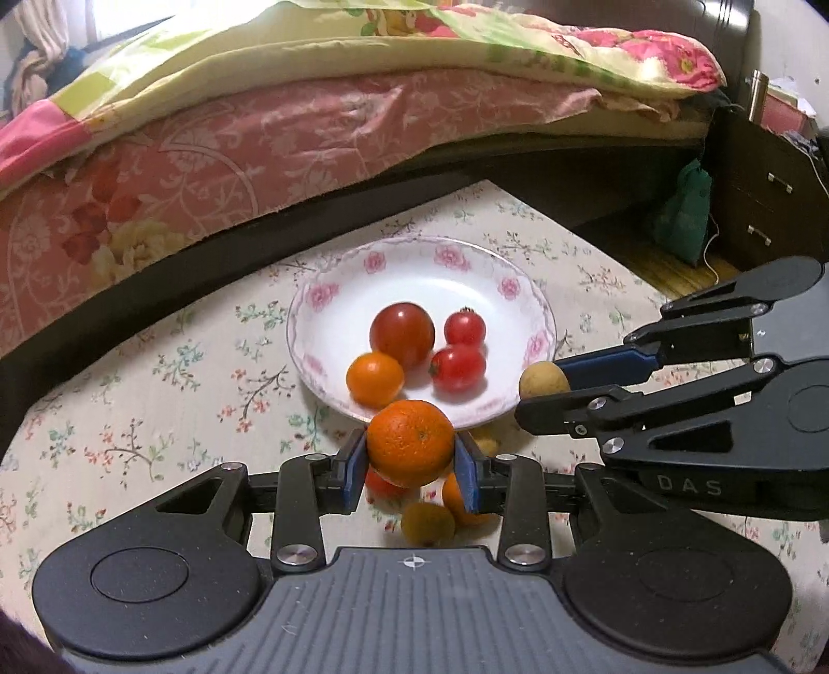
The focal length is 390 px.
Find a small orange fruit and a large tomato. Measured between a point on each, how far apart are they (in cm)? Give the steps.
Small orange fruit: pixel (374, 379), depth ≈ 22.0 cm
Large tomato: pixel (402, 335), depth ≈ 23.7 cm
Gap in the image plane ≈ 3.0 cm
Depth gap = 23.7 - 22.0 = 1.7 cm
Total distance = √(gap in the image plane² + depth gap²) = √(3.0² + 1.7²) = 3.4 cm
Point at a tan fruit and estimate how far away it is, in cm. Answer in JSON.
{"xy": [428, 524], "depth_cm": 17.7}
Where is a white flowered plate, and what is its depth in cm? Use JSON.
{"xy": [332, 317], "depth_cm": 28.1}
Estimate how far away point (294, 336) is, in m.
0.244
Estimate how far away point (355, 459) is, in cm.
11.7
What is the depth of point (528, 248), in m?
0.365
